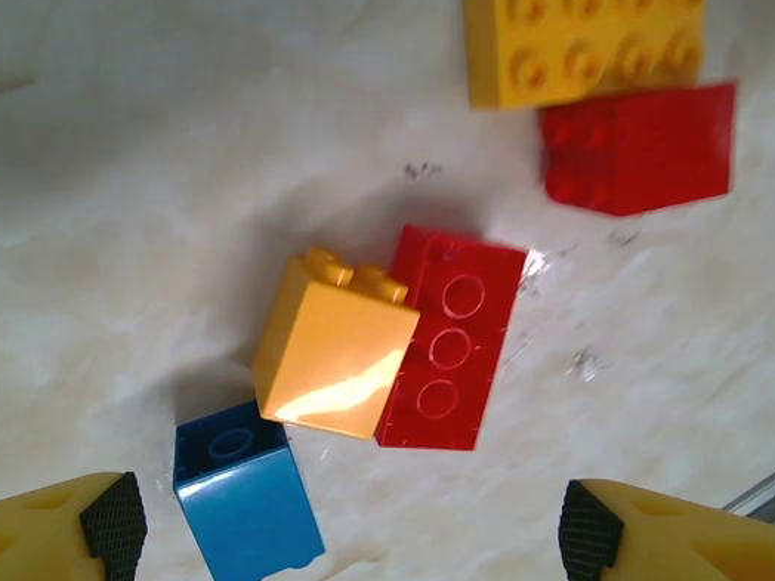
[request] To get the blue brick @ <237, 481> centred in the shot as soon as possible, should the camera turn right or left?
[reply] left
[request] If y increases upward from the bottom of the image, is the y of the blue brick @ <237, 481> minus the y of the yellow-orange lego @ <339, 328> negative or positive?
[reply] negative
